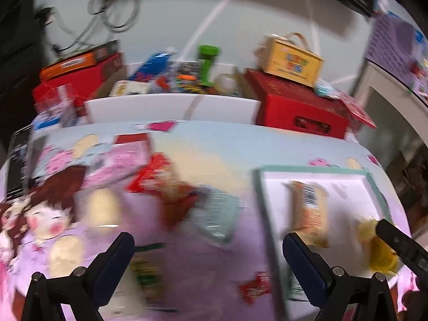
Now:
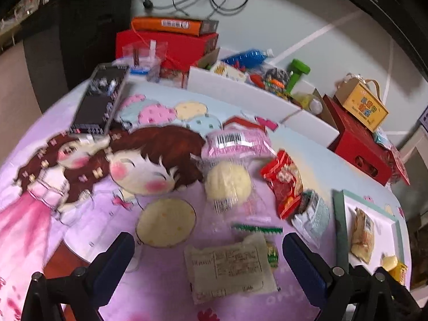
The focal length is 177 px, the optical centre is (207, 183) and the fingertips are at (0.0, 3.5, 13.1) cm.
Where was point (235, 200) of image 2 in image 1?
[100, 226]
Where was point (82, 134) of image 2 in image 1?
[13, 199]
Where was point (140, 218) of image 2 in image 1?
[47, 258]
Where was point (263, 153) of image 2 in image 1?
[129, 166]
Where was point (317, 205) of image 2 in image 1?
[210, 201]
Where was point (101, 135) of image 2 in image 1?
[23, 195]
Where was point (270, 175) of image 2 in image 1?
[137, 187]
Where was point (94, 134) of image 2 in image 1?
[20, 196]
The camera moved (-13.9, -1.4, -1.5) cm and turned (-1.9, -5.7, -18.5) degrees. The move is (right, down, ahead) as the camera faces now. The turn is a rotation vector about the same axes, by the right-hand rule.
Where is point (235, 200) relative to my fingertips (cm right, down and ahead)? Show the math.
Same point in image 1: (100, 226)
Lens distortion: too large to triangulate
Depth: about 18.7 cm
Right of the camera = (x - centre x) * depth / focal length = (235 - 207) * 18.7 / 177 = 3.0 cm
Down from the camera = (y - centre y) * depth / focal length = (200 - 183) * 18.7 / 177 = 1.8 cm
Offset = (right, down, depth) - fingertips = (3.0, 1.8, 18.7) - (0.0, 3.5, 13.1) = (3.0, -1.7, 5.6) cm
Is that point where the fingertips would close? no
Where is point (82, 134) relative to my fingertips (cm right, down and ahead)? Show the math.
Same point in image 1: (13, 199)
Lens distortion: too large to triangulate
Depth: about 21.8 cm
Right of the camera: about -19.5 cm
Down from the camera: about -7.6 cm
Offset = (right, down, depth) - fingertips = (-19.5, -7.6, 21.8) - (0.0, 3.5, 13.1) = (-19.5, -11.1, 8.7) cm
Is that point where the fingertips would close? no
